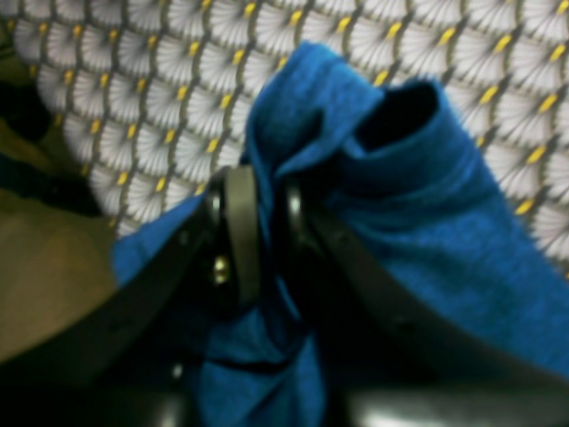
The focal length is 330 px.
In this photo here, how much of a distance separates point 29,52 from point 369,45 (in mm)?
213

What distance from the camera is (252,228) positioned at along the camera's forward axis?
0.310 feet

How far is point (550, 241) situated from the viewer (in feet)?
0.537

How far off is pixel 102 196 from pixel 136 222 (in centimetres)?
3.1

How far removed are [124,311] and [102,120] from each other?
17.9 centimetres

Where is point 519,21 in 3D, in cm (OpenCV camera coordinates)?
(12.0, -9.9, 17.2)

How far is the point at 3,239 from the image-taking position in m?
1.037

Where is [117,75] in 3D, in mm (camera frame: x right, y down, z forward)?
(-105, -87, 197)

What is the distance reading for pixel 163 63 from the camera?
194 mm

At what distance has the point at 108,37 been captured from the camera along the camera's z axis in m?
0.197

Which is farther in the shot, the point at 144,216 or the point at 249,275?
the point at 144,216

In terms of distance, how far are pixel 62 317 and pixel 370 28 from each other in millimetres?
1206

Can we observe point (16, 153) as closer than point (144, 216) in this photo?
No

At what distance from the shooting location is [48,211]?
1032 mm

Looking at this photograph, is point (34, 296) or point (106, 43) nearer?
point (106, 43)

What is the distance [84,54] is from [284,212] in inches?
7.58

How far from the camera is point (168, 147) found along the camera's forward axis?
19.2 cm

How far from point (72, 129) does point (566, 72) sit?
27.7cm

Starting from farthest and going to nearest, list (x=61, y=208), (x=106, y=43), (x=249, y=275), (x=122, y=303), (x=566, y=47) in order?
(x=61, y=208)
(x=106, y=43)
(x=566, y=47)
(x=249, y=275)
(x=122, y=303)

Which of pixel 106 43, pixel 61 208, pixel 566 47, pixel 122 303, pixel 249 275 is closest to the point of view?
pixel 122 303

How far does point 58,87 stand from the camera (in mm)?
198

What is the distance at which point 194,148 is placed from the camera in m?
0.190

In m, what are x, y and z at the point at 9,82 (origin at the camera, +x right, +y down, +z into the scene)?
(-0.891, -0.426, 0.991)
